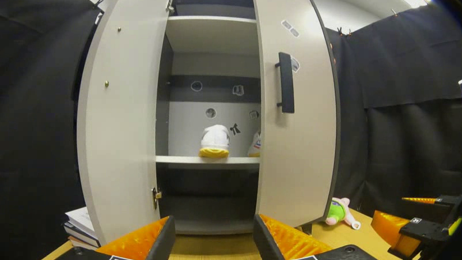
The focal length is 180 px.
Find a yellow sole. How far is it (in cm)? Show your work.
Pixel: (207, 152)
Edges: (199, 153), (228, 153)
Size in the image = 228 − 199 = 29 px
Physical size ≈ 6.4 cm
Depth = focal length × physical size ÷ size in the image = 180 × 6.4 ÷ 29 = 39.7 cm
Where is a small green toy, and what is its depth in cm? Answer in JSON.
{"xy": [340, 213], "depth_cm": 48.8}
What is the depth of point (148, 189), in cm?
36.1
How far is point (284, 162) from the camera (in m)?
0.36
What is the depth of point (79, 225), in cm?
38.1
